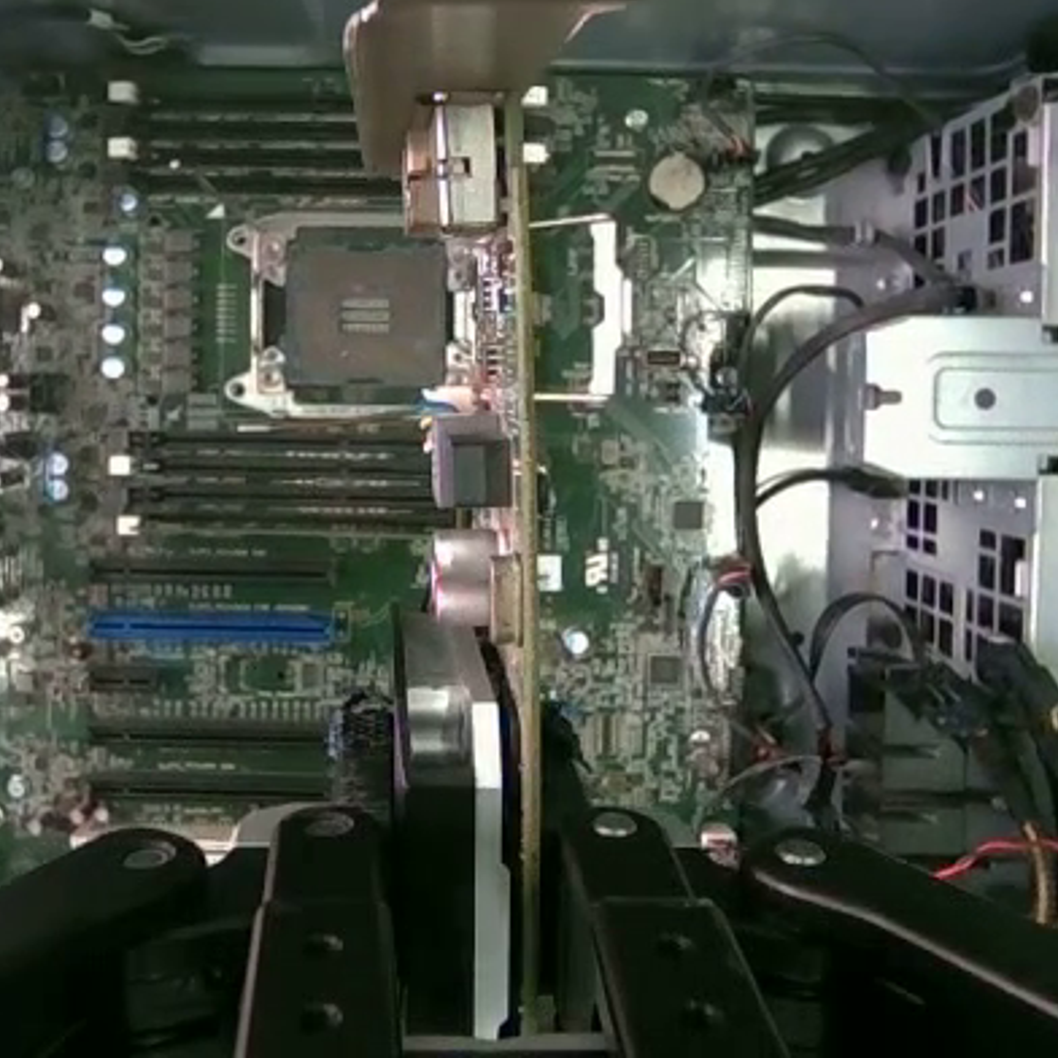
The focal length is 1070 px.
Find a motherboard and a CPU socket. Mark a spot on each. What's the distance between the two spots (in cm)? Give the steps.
Motherboard: at (228, 384), depth ≈ 39.5 cm
CPU socket: at (360, 309), depth ≈ 39.2 cm
Gap in the image plane ≈ 5.6 cm
Depth gap = 39.5 - 39.2 = 0.3 cm
Straight-line distance = sqrt(gap in the image plane^2 + depth gap^2) = sqrt(5.6^2 + 0.3^2) = 5.6 cm
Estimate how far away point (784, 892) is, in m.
0.096
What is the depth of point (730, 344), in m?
0.391
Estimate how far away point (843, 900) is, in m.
0.093
